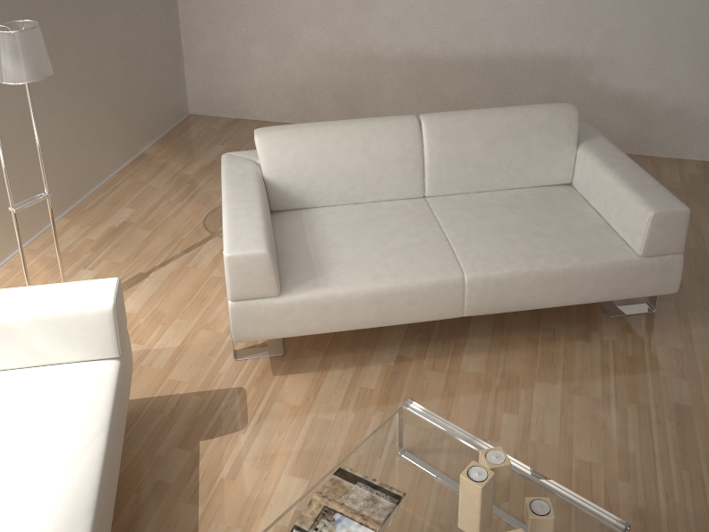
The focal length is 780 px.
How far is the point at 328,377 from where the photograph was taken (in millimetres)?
3133

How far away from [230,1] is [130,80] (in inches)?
34.1

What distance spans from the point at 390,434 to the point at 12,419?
1.12 meters

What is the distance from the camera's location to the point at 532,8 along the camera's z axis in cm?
445

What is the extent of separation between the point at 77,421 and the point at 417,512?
3.29 ft

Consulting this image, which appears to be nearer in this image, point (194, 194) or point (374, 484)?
point (374, 484)

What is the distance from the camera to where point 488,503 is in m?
2.19

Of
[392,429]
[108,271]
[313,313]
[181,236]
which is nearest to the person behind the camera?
[392,429]

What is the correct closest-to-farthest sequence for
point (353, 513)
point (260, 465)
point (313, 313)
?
point (353, 513), point (260, 465), point (313, 313)

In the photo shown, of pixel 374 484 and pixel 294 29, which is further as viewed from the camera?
pixel 294 29

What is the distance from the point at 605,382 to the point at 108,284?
1846mm

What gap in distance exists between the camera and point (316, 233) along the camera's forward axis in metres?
3.25

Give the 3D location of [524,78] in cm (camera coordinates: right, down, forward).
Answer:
(104, -113, 469)

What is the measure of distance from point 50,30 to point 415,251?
2231 millimetres

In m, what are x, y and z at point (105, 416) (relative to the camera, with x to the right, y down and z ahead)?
(-0.74, 0.44, 2.42)

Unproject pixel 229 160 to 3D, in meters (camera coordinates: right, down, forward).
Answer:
(-0.55, -0.46, 3.44)

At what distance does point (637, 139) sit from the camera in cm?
471

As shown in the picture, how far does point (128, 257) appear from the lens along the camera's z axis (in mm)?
3868

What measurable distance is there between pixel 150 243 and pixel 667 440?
2.47 m

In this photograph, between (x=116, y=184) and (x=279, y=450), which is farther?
(x=116, y=184)

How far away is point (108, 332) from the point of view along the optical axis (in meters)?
2.59

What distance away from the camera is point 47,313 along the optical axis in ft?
8.31

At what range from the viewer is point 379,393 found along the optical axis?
306 centimetres
